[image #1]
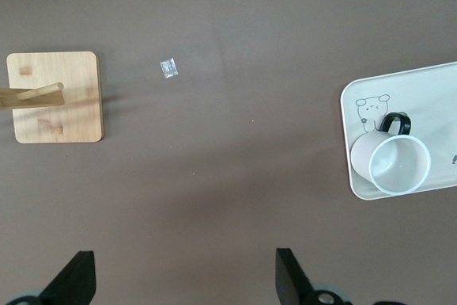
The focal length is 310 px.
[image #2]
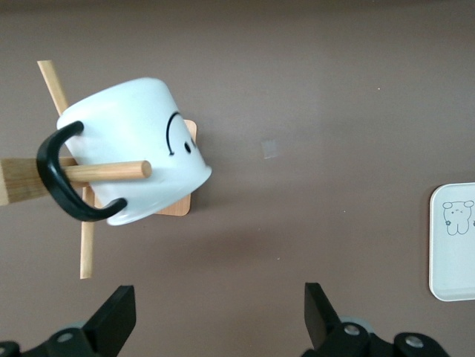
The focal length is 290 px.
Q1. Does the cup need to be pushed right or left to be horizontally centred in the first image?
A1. left

